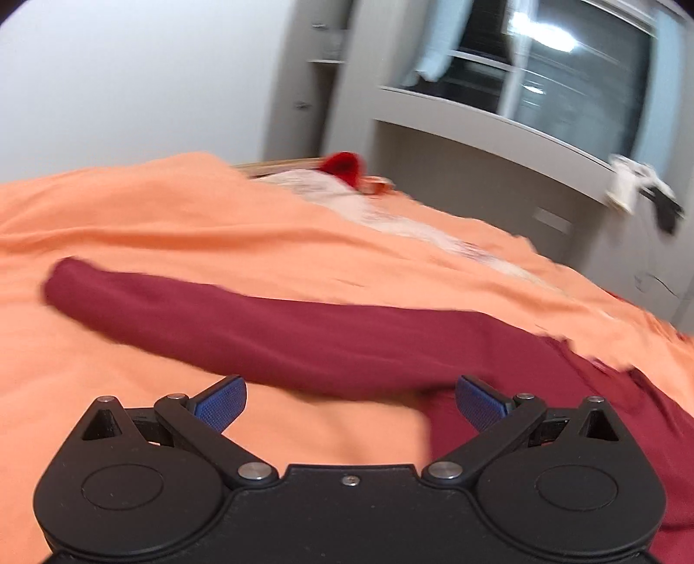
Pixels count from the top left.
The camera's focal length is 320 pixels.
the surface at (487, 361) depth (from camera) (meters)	0.310
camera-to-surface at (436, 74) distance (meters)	1.532
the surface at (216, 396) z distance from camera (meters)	0.107
